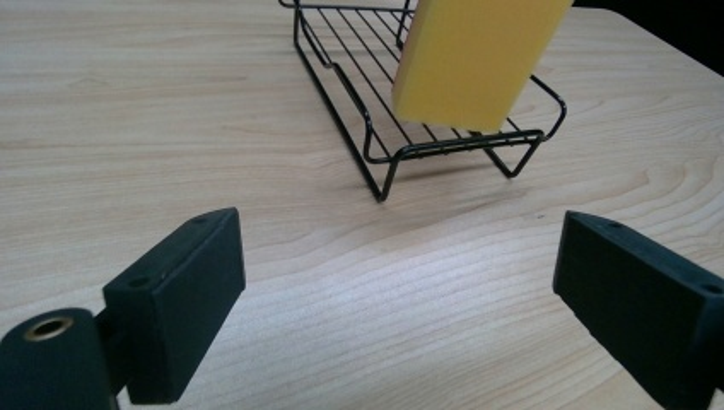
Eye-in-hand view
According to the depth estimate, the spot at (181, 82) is 264 mm from the camera.
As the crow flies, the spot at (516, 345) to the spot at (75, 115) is 284 mm.
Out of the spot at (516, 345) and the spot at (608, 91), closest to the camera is the spot at (516, 345).
